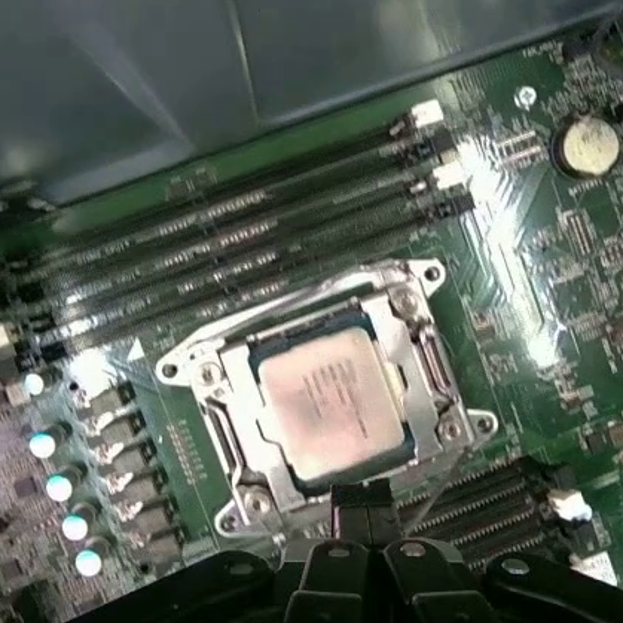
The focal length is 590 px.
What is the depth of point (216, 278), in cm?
19.7
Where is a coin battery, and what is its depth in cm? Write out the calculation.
Position in the image: (585, 143)
Edge pixels: (558, 145), (619, 145)
Size in the image = 619 - 558 = 61 px
Physical size ≈ 2.1 cm
Distance from the camera = focal length * physical size / size in the image = 590 * 2.1 / 61 = 20.3 cm
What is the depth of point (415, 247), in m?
0.203
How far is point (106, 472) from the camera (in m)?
0.196
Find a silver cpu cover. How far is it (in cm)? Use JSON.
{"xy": [428, 362], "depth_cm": 19.9}
